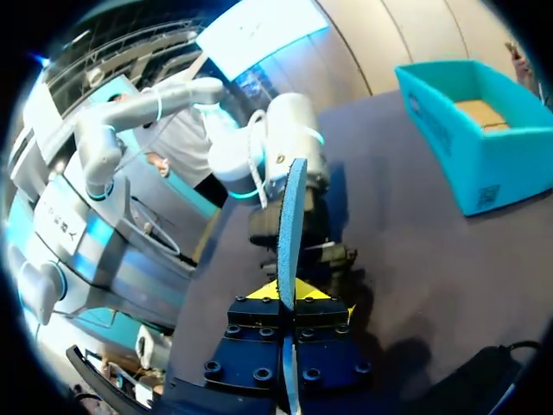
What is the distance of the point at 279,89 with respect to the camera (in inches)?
68.56

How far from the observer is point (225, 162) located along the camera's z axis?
0.933 feet

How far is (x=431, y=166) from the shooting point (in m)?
0.257

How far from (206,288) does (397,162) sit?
20.83 inches

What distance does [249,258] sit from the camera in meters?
0.387

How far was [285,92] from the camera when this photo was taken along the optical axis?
69.43 inches

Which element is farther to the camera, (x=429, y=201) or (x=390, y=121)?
(x=390, y=121)

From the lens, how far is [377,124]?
425mm

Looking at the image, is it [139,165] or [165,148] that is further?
[139,165]

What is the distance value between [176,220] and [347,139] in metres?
2.313

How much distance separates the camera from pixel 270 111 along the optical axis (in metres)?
0.286

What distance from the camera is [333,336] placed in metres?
0.065

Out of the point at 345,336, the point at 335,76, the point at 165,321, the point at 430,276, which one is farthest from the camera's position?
the point at 335,76

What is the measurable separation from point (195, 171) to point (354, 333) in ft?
3.917

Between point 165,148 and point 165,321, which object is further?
point 165,148

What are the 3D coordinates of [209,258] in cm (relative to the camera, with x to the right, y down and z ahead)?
(-22.6, 13.2, 47.2)

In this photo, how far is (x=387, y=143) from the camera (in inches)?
14.18

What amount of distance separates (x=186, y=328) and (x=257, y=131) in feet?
1.623

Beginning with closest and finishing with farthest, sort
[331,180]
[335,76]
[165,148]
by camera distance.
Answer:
1. [331,180]
2. [165,148]
3. [335,76]

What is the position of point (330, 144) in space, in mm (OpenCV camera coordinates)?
(118, -193, 485)

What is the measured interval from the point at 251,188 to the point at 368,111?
46.1 cm

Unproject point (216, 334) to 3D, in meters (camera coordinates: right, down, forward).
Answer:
(-0.152, 0.254, 0.297)

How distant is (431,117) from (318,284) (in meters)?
0.332
